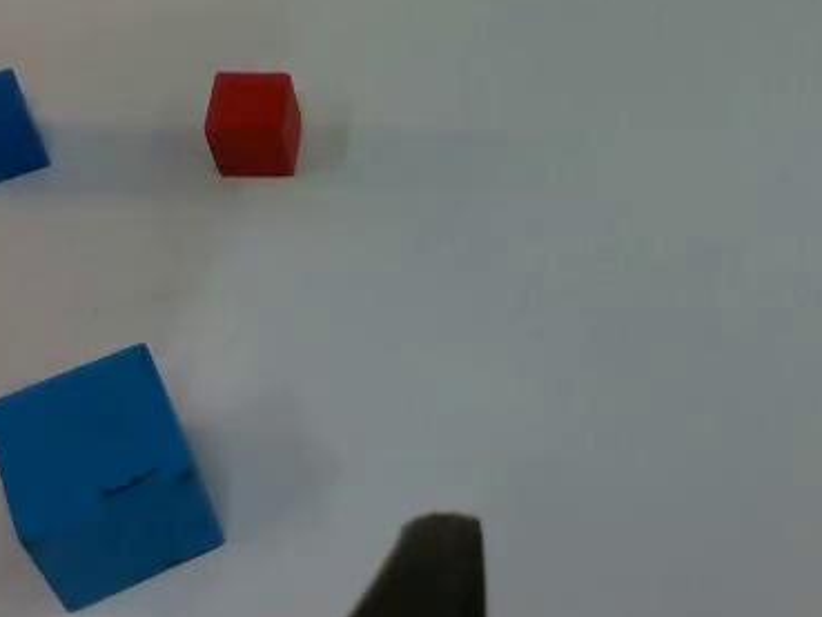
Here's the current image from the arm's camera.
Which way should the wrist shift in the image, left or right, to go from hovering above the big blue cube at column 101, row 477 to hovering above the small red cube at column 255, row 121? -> right
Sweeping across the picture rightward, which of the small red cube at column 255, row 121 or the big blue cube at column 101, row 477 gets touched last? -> the small red cube
